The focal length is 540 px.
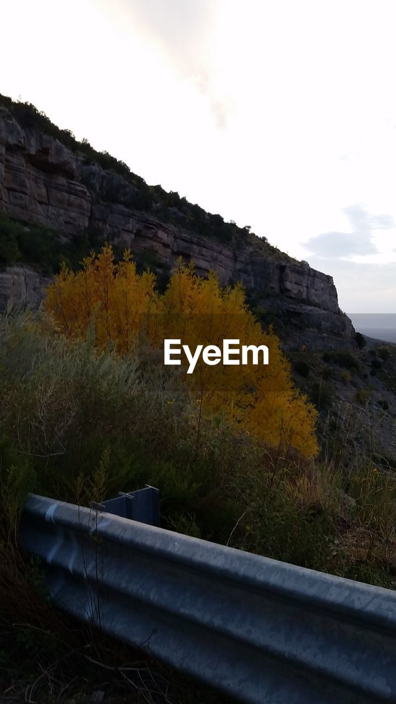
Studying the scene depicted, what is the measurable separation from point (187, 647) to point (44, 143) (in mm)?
61195

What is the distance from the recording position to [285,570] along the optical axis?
5.55 feet

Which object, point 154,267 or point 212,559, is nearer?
point 212,559

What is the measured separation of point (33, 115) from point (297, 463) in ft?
214

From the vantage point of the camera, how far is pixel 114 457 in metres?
3.12

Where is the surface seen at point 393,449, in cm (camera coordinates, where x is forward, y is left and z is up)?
(476, -174, -86)

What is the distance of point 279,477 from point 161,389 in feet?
8.15

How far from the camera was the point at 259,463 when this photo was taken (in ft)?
13.5

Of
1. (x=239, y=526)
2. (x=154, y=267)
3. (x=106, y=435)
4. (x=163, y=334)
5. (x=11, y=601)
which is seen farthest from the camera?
(x=154, y=267)

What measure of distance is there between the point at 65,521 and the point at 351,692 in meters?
1.29

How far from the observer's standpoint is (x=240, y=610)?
1760mm

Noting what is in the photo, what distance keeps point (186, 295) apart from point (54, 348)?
20.5m

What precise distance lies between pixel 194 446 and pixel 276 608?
6.93 ft

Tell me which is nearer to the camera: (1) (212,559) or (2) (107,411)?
(1) (212,559)

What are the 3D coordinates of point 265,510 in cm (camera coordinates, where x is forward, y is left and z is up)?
(288, -36, -85)

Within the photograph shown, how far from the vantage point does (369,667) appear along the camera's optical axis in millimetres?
1472

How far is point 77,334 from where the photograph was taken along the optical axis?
574 inches

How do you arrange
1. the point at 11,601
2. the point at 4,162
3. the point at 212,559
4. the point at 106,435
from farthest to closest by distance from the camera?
the point at 4,162
the point at 106,435
the point at 11,601
the point at 212,559

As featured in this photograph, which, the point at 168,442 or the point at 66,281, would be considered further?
the point at 66,281

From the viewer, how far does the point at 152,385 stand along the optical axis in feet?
20.0

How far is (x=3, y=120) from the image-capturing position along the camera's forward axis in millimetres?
51219

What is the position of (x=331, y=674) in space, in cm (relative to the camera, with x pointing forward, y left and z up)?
(150, -37, -91)

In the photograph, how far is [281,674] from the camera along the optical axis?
1.65 metres
